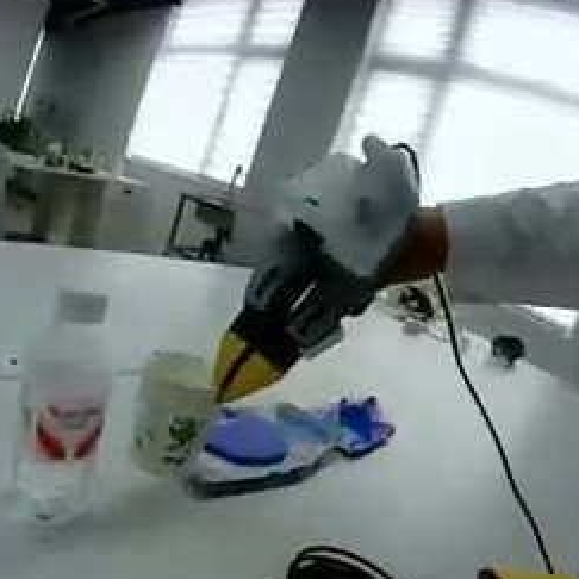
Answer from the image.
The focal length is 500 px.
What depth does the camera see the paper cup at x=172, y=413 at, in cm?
Approximately 36.0 centimetres.

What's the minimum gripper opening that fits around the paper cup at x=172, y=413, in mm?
roughly 58 millimetres

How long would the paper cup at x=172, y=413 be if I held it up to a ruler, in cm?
Estimated 9.2 centimetres.

